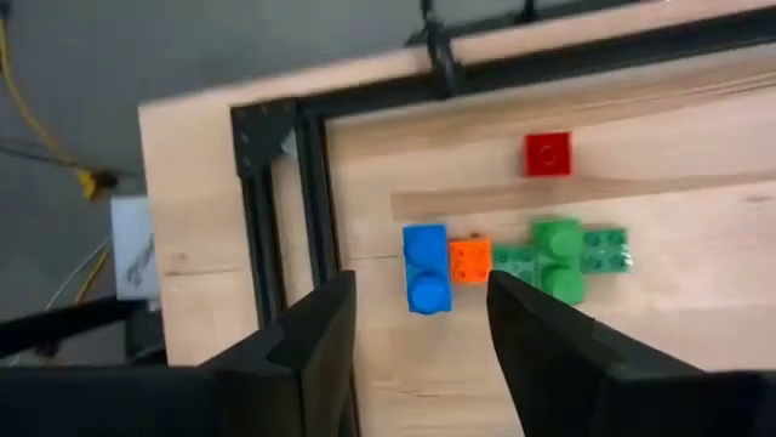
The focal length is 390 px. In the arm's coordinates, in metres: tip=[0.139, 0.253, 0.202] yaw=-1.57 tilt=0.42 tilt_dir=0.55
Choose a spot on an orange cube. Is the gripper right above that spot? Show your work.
Orange cube: at (468, 260)
Spot straight below the gripper: (464, 248)
Error right in the image ≈ 0.003 m
Error up in the image ≈ -0.009 m
Image right, in the arm's axes = (cos(yaw), sin(yaw)) = (cos(-1.57), sin(-1.57)) = (0.001, -1.000)
Image up, in the arm's axes = (-sin(yaw), cos(yaw)) = (1.000, 0.001)
Move = error right · image right + error up · image up = 0.003 · (0.001, -1.000) + (-0.009) · (1.000, 0.001) = (-0.009, -0.003) m
Goal = tip + move = (0.139, 0.253) + (-0.009, -0.003) = (0.130, 0.250) m
Length of the move = √((-0.009)² + (-0.003)²) = 0.009 m
Lined up (within 0.02 m)? 0.009 < 0.02, so yes
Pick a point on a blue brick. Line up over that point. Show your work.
Blue brick: at (426, 267)
Spot straight below the gripper: (464, 248)
Error right in the image ≈ -0.025 m
Error up in the image ≈ -0.012 m
Image right, in the arm's axes = (cos(yaw), sin(yaw)) = (cos(-1.57), sin(-1.57)) = (0.001, -1.000)
Image up, in the arm's axes = (-sin(yaw), cos(yaw)) = (1.000, 0.001)
Move = error right · image right + error up · image up = -0.025 · (0.001, -1.000) + (-0.012) · (1.000, 0.001) = (-0.012, 0.025) m
Goal = tip + move = (0.139, 0.253) + (-0.012, 0.025) = (0.127, 0.278) m
Length of the move = √((-0.012)² + 0.025²) = 0.028 m
Lined up to begin with (within 0.02 m)? 0.028 ≥ 0.02, so no
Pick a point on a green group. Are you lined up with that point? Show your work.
Green group: at (564, 253)
Spot straight below the gripper: (464, 248)
Error right in the image ≈ 0.071 m
Error up in the image ≈ -0.002 m
Image right, in the arm's axes = (cos(yaw), sin(yaw)) = (cos(-1.57), sin(-1.57)) = (0.001, -1.000)
Image up, in the arm's axes = (-sin(yaw), cos(yaw)) = (1.000, 0.001)
Move = error right · image right + error up · image up = 0.071 · (0.001, -1.000) + (-0.002) · (1.000, 0.001) = (-0.002, -0.071) m
Goal = tip + move = (0.139, 0.253) + (-0.002, -0.071) = (0.137, 0.182) m
Length of the move = √((-0.002)² + (-0.071)²) = 0.071 m
Lined up (within 0.02 m)? 0.071 ≥ 0.02, so no
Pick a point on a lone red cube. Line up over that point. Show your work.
Lone red cube: at (548, 154)
Spot straight below the gripper: (464, 248)
Error right in the image ≈ 0.062 m
Error up in the image ≈ 0.069 m
Image right, in the arm's axes = (cos(yaw), sin(yaw)) = (cos(-1.57), sin(-1.57)) = (0.001, -1.000)
Image up, in the arm's axes = (-sin(yaw), cos(yaw)) = (1.000, 0.001)
Move = error right · image right + error up · image up = 0.062 · (0.001, -1.000) + 0.069 · (1.000, 0.001) = (0.069, -0.062) m
Goal = tip + move = (0.139, 0.253) + (0.069, -0.062) = (0.208, 0.191) m
Length of the move = √(0.069² + (-0.062)²) = 0.093 m
Lined up to begin with (within 0.02 m)? 0.093 ≥ 0.02, so no
